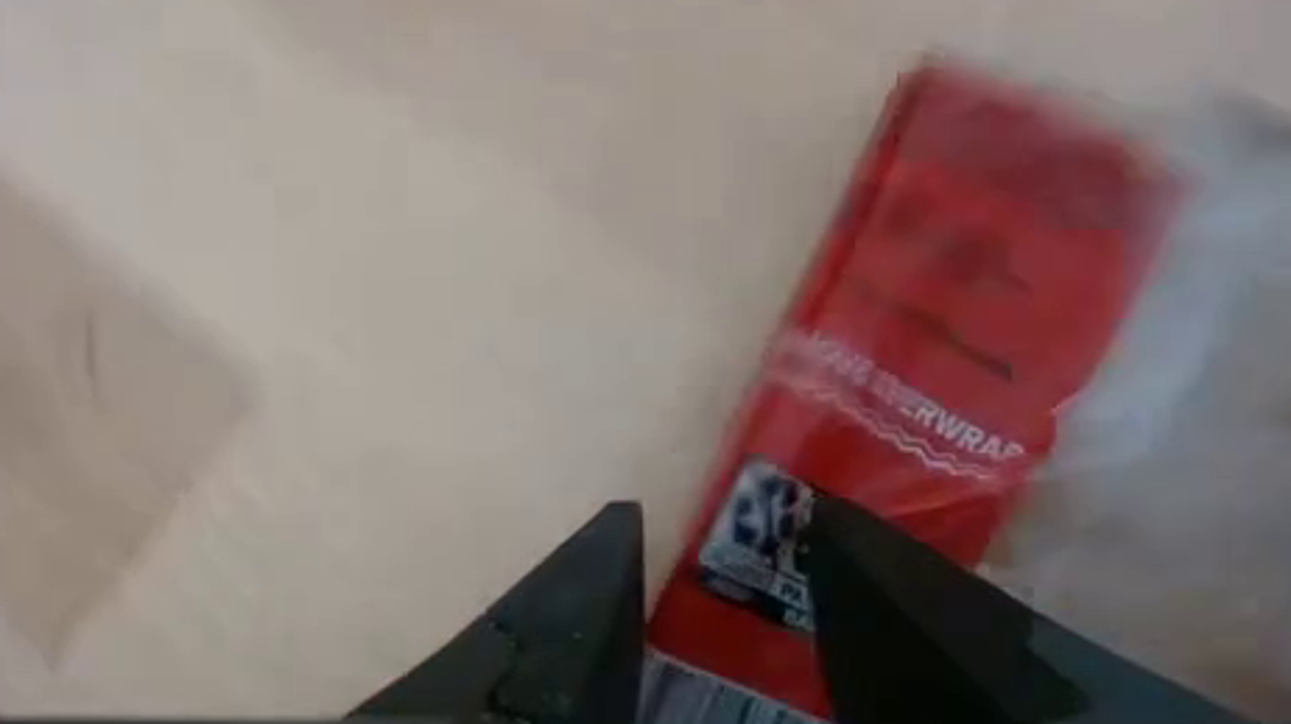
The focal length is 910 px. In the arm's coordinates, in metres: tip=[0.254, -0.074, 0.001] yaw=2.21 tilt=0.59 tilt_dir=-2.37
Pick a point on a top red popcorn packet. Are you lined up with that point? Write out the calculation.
Top red popcorn packet: at (971, 289)
Going straight down, the gripper lands at: (724, 533)
Error right in the image ≈ 0.031 m
Error up in the image ≈ 0.029 m
Image right, in the arm's axes = (cos(yaw), sin(yaw)) = (cos(2.21), sin(2.21)) = (-0.597, 0.803)
Image up, in the arm's axes = (-sin(yaw), cos(yaw)) = (-0.803, -0.597)
Move = error right * image right + error up * image up = 0.031 * (-0.597, 0.803) + 0.029 * (-0.803, -0.597) = (-0.042, 0.008) m
Goal = tip + move = (0.254, -0.074) + (-0.042, 0.008) = (0.212, -0.066) m
Distance to move = sqrt((-0.042)^2 + 0.008^2) = 0.043 m
Lined up (within 0.02 m)? 0.043 >= 0.02, so no
